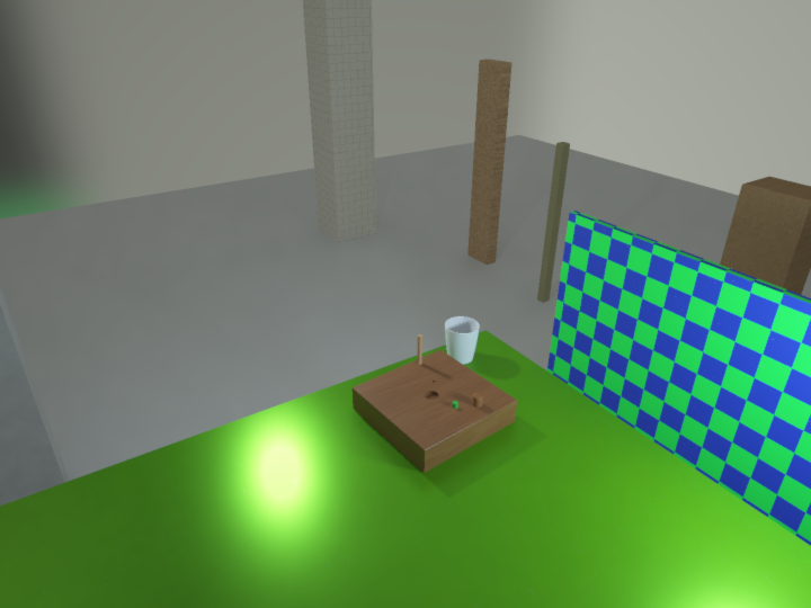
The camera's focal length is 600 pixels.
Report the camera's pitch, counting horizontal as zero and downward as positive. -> 28 degrees.
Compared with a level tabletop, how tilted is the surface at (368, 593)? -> 0 degrees.
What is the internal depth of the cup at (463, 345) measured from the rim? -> 2.9 inches.
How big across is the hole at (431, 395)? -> 1.0 inches.
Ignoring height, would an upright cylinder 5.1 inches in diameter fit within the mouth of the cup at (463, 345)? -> No.
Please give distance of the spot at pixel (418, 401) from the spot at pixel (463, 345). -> 7.9 inches.
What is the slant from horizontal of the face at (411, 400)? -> 0 degrees.
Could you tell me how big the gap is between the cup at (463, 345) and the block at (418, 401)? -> 1.2 inches.
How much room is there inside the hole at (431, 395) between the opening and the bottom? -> 0.3 inches.
